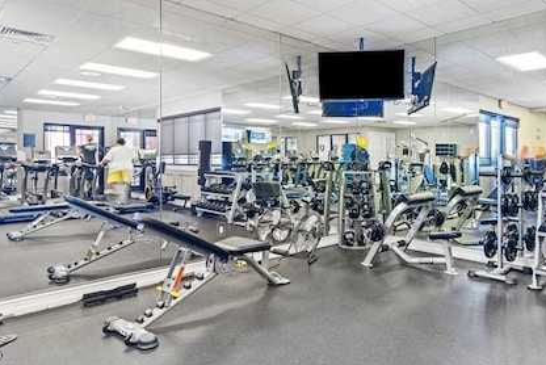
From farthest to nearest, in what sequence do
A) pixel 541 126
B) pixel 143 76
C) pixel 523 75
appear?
pixel 143 76
pixel 523 75
pixel 541 126

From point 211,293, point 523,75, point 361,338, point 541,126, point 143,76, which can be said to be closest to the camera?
point 361,338

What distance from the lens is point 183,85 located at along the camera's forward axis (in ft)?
20.6

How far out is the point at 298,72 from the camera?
5879mm

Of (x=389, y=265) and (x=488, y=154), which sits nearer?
(x=389, y=265)

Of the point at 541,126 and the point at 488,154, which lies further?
the point at 488,154

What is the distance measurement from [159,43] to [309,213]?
2.98 metres

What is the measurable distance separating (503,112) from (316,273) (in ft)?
14.1

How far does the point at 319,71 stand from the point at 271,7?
122 centimetres

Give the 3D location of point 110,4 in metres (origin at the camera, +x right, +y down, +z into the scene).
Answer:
(-1.71, -1.93, 4.40)

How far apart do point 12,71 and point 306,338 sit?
19.9ft

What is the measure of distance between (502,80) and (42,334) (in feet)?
22.4

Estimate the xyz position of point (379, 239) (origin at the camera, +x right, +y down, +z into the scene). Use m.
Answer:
(1.36, 0.71, 4.72)

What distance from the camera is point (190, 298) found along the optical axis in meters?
3.73

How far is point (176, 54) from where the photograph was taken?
572cm

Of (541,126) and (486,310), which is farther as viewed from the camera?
(541,126)

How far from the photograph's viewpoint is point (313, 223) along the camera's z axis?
4929 millimetres

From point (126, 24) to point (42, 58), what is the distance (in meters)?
2.01

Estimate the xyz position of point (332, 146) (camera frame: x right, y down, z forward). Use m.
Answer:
(1.02, -0.61, 6.31)

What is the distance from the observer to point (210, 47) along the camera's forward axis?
556cm

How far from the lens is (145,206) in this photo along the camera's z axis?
6236 millimetres

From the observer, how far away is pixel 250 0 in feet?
13.7

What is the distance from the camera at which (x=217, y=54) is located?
5824 mm
